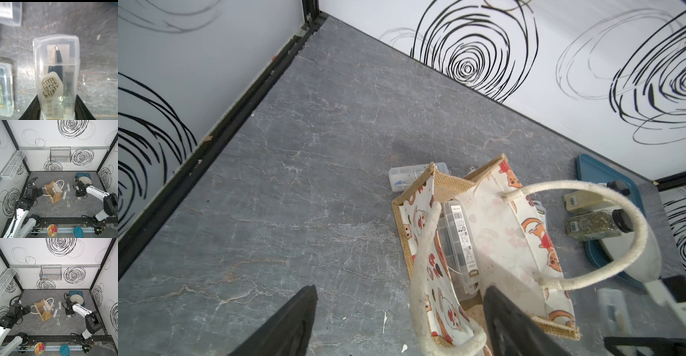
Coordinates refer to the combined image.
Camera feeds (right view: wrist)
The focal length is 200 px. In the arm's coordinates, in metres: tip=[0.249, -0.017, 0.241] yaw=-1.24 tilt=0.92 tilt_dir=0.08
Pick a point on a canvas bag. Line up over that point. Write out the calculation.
Canvas bag: pixel (502, 246)
Going straight down, the gripper lands at: (353, 279)
Error right in the image ≈ 0.221 m
Error up in the image ≈ 0.043 m
Image right, in the arm's axes = (cos(yaw), sin(yaw)) = (cos(-1.24), sin(-1.24)) = (0.325, -0.946)
Image up, in the arm's axes = (-sin(yaw), cos(yaw)) = (0.946, 0.325)
Move = error right · image right + error up · image up = 0.221 · (0.325, -0.946) + 0.043 · (0.946, 0.325) = (0.113, -0.195) m
Target = tip + move = (0.249, -0.017) + (0.113, -0.195) = (0.362, -0.212) m
Length of the move = √(0.113² + (-0.195)²) = 0.225 m
Lined up to begin with (within 0.02 m)? 0.225 ≥ 0.02, so no
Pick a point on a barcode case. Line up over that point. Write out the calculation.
Barcode case: pixel (458, 243)
Going straight down, the gripper lands at: (353, 279)
Error right in the image ≈ 0.164 m
Error up in the image ≈ 0.048 m
Image right, in the arm's axes = (cos(yaw), sin(yaw)) = (cos(-1.24), sin(-1.24)) = (0.325, -0.946)
Image up, in the arm's axes = (-sin(yaw), cos(yaw)) = (0.946, 0.325)
Move = error right · image right + error up · image up = 0.164 · (0.325, -0.946) + 0.048 · (0.946, 0.325) = (0.099, -0.140) m
Target = tip + move = (0.249, -0.017) + (0.099, -0.140) = (0.348, -0.157) m
Length of the move = √(0.099² + (-0.140)²) = 0.171 m
Lined up to begin with (within 0.02 m)? 0.171 ≥ 0.02, so no
